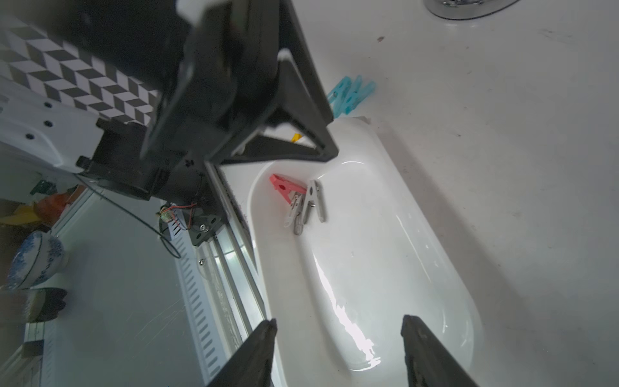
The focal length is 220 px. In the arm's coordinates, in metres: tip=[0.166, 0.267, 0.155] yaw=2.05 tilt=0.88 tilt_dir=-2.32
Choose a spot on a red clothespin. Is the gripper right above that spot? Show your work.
Red clothespin: pixel (284, 186)
Where the gripper would land: (377, 302)
Gap right in the picture ≈ -0.103 m
Gap up in the picture ≈ 0.125 m
Picture right, in the arm's axes = (cos(yaw), sin(yaw)) = (cos(2.05), sin(2.05)) = (-0.461, 0.887)
Picture up, in the arm's axes = (-sin(yaw), cos(yaw)) = (-0.887, -0.461)
Move = gap right × picture right + gap up × picture up = -0.103 × (-0.461, 0.887) + 0.125 × (-0.887, -0.461) = (-0.063, -0.149) m
New position = tip + move = (0.166, 0.267) + (-0.063, -0.149) = (0.103, 0.118) m
Length of the move = √((-0.063)² + (-0.149)²) = 0.162 m
Lined up (within 0.02 m)? 0.162 ≥ 0.02, so no
